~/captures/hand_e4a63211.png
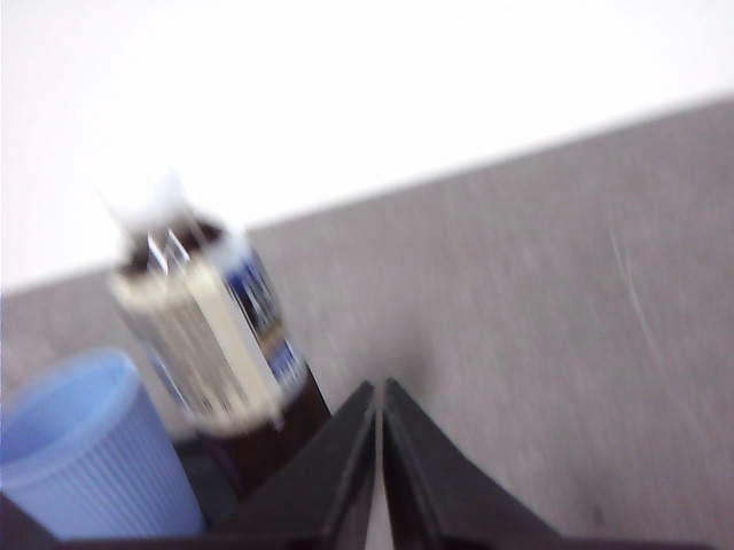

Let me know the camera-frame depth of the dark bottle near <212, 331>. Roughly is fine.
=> Around 0.21 m
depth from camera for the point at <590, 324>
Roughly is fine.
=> Around 0.36 m
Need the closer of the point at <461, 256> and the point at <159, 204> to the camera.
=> The point at <159, 204>
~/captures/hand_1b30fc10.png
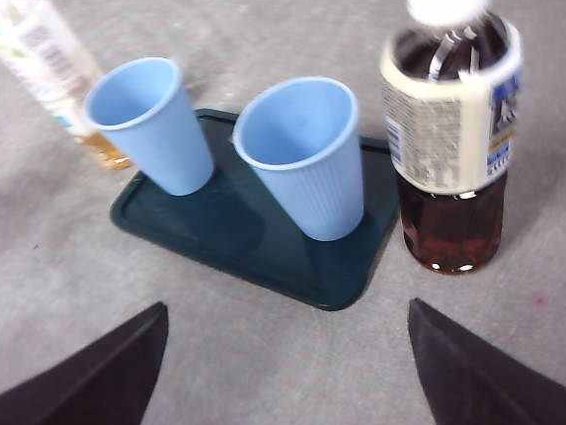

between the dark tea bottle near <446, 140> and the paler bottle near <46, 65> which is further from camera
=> The paler bottle
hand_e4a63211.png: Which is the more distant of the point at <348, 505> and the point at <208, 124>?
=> The point at <208, 124>
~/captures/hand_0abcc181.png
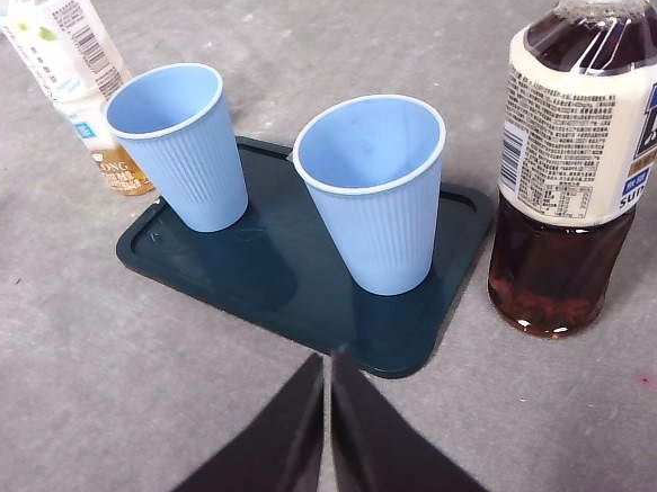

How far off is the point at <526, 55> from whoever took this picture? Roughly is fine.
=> Around 0.19 m
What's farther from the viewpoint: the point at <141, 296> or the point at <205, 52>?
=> The point at <205, 52>
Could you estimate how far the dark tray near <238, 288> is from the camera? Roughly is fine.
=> Around 0.36 m
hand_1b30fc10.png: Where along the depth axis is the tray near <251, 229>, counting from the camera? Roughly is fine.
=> Around 0.38 m
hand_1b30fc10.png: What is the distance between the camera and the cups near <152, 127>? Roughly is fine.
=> Around 0.34 m
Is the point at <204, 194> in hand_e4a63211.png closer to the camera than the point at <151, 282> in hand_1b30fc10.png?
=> Nope
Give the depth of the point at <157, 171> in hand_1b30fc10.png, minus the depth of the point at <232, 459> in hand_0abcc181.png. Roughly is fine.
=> 0.31 m
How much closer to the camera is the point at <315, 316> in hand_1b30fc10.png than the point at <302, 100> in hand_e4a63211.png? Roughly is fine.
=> 0.32 m
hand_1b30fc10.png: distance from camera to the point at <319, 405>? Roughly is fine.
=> Around 0.29 m
